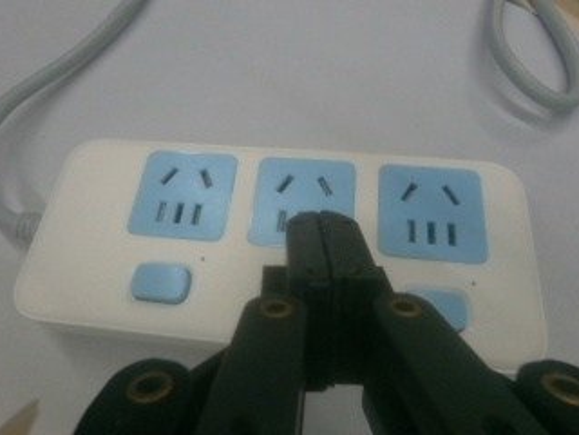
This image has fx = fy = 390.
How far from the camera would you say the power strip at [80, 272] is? ~12.8 centimetres.
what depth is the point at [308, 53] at ~20.6 centimetres.
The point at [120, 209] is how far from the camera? ~13.7 centimetres.
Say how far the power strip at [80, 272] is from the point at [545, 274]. ~16.9 centimetres.
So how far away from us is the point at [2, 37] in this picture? ~22.1 centimetres.
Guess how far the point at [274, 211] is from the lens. ~13.3 centimetres.
